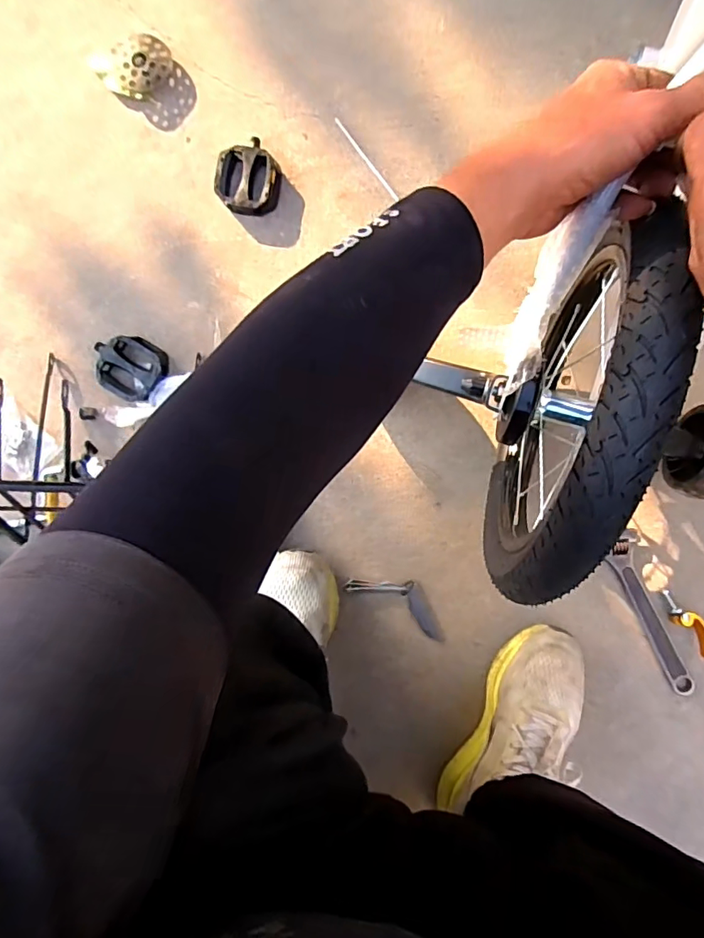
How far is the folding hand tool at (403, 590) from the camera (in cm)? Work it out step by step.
Edges: (343, 584), (443, 638)
Actual size across the view ≈ 14.0 cm
Size in the image = sqrt((443 - 343)^2 + (638 - 584)^2) = 114 px
Focal length ≈ 500 px
Depth = focal length * actual size / size in the image = 500 * 14.0 / 114 = 61.4 cm
